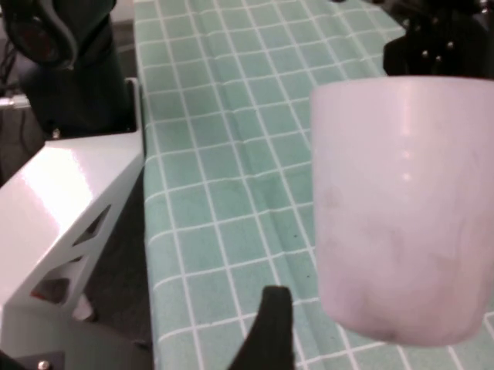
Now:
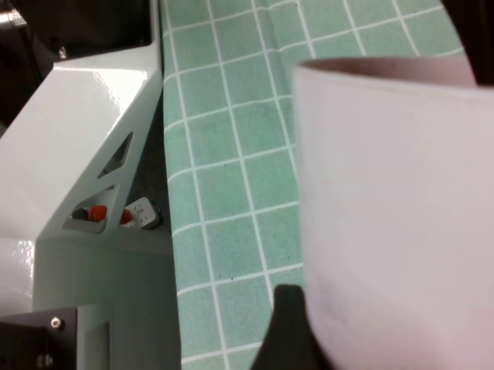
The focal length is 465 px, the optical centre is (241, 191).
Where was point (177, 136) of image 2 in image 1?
[159, 204]
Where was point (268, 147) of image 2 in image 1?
[238, 214]
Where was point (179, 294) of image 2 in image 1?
[162, 339]
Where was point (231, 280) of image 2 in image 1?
[210, 324]
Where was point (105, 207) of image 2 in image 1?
[68, 280]
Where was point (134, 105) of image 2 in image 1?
[117, 180]
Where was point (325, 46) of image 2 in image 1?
[280, 141]
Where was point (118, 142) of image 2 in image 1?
[97, 212]
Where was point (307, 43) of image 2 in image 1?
[266, 138]
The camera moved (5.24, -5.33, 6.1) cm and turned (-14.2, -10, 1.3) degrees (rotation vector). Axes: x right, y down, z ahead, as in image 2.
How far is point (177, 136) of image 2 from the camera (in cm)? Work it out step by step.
Match in image 1: (159, 204)
Lens distortion: small
With the camera's turn undone = (159, 204) rotated by (14.2, 10, -1.3) degrees = (239, 88)
Shift in x = 239 - 177 = 62 px
Pixels from centre = 239 - 241 = -2 px
Depth = (focal length · move right - pixels from centre · move ahead) / shift = (465 · 5.24 - (-2) · 6.1) / 62 = (2436.6 - (-12.2)) / 62 = 2448.8 / 62 = 39.5 cm
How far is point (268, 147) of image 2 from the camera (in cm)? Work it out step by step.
Match in image 1: (238, 214)
Lens distortion: small
With the camera's turn undone = (238, 214) rotated by (14.2, 10, -1.3) degrees = (320, 96)
Shift in x = 320 - 268 = 52 px
Pixels from centre = 320 - 241 = 79 px
Depth = (focal length · move right - pixels from centre · move ahead) / shift = (465 · 5.24 - 79 · 6.1) / 52 = (2436.6 - 481.9) / 52 = 1954.7 / 52 = 37.6 cm
